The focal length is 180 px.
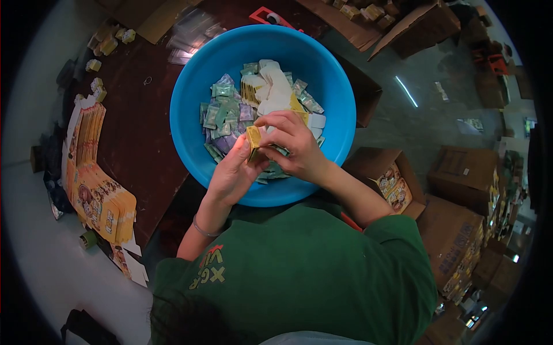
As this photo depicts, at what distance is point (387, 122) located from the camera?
3.309 feet

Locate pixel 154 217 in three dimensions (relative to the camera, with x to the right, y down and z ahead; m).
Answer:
(-0.370, 0.155, 0.454)

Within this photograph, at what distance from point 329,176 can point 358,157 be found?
759 mm

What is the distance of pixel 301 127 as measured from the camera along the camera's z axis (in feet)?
0.89

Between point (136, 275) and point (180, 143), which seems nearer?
point (180, 143)

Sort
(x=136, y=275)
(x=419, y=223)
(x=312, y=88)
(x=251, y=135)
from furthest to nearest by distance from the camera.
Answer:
(x=419, y=223) → (x=136, y=275) → (x=312, y=88) → (x=251, y=135)

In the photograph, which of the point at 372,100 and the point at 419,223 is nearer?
the point at 372,100

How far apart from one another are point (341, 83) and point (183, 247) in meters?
0.50

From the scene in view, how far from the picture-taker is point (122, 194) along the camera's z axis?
431mm

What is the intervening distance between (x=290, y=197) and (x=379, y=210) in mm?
197

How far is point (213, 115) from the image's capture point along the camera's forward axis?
0.38 metres

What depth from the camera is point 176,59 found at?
1.278 feet

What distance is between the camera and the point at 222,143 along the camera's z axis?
401 millimetres

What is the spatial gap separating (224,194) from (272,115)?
151 millimetres

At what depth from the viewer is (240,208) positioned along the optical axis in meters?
0.42

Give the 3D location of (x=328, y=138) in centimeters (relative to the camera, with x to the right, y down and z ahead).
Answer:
(13.2, -7.2, 40.0)

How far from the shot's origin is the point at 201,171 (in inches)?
13.35

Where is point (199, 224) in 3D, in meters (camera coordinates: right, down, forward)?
(-0.140, 0.109, 0.310)

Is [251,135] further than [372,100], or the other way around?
[372,100]

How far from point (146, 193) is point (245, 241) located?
15.88 inches

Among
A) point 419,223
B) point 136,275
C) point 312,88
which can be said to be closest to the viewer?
point 312,88

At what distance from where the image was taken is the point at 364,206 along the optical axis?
305 mm

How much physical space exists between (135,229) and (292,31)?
2.410 ft
